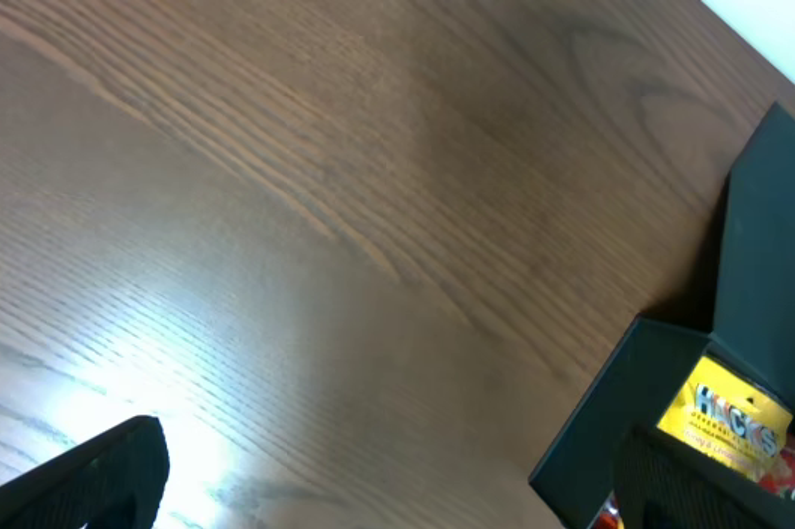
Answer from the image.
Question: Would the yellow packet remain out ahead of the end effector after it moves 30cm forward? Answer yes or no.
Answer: No

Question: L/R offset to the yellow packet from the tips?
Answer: 25.9cm right

